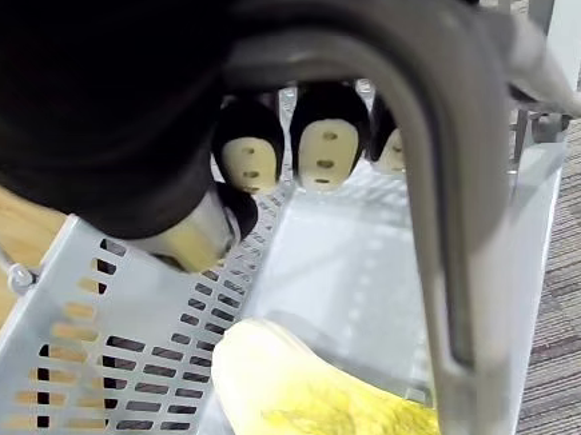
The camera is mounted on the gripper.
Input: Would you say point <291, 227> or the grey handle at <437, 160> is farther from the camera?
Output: point <291, 227>
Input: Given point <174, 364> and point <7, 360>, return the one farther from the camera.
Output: point <174, 364>
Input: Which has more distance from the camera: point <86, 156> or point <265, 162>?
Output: point <265, 162>
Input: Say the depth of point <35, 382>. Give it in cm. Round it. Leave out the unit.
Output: 24
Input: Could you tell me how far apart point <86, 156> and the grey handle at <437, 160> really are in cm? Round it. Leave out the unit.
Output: 5
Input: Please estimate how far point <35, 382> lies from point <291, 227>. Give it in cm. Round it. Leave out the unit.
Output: 24
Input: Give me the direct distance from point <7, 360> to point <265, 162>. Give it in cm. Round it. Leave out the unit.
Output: 22
